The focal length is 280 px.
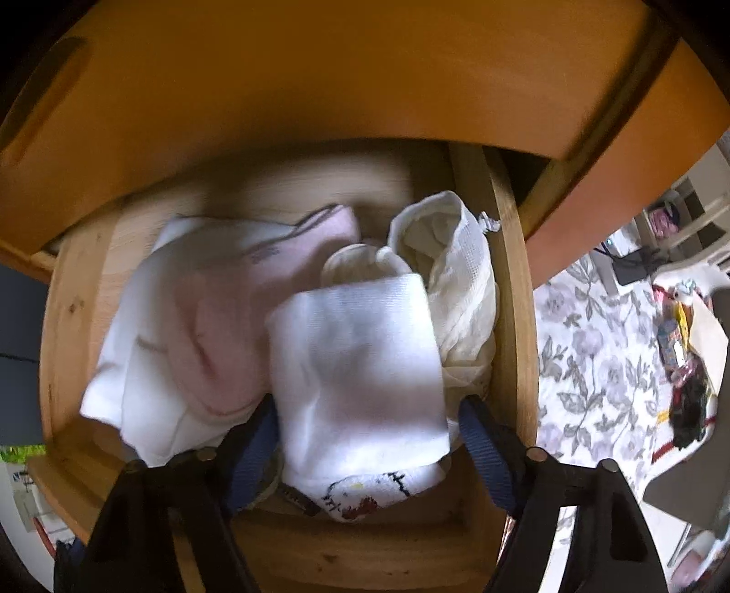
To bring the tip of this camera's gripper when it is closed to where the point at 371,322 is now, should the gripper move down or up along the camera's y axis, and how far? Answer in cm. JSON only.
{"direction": "up", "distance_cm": 3.6}

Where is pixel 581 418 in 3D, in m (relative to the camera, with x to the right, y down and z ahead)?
(0.296, 0.136, 0.292)

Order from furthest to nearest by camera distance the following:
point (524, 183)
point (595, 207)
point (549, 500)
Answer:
point (524, 183)
point (595, 207)
point (549, 500)

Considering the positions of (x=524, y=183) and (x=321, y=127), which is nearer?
(x=321, y=127)

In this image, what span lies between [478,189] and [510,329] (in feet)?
0.26

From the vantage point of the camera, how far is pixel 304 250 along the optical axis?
0.16 meters

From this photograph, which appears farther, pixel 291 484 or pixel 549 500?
pixel 291 484

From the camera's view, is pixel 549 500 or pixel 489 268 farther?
pixel 489 268

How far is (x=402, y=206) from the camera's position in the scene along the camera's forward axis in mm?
181

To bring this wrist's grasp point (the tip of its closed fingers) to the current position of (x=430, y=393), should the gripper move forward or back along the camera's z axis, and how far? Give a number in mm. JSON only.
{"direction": "back", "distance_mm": 24}

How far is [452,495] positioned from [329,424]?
0.10 meters

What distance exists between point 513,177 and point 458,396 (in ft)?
0.36

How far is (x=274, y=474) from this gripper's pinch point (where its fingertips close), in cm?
7.5

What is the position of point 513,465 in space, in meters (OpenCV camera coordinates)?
(0.042, 0.043, 0.067)

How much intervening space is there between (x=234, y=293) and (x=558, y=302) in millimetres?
383

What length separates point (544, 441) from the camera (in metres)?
0.29

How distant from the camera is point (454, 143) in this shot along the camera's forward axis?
0.17 metres

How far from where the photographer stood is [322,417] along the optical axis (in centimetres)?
10.5

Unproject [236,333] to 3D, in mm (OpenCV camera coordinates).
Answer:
(-63, 6, 122)

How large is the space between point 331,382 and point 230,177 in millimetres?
202

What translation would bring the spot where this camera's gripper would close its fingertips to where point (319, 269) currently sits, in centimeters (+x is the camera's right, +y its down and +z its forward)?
(-3.0, -6.6, 2.5)

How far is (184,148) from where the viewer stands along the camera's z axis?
6.8cm

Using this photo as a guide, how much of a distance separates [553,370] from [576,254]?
24.7 centimetres

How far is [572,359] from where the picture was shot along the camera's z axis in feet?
1.01

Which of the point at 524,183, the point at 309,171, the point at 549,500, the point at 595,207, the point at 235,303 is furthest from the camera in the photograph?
the point at 309,171

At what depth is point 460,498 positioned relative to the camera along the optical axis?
13.7 cm

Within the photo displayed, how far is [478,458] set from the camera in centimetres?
8.5
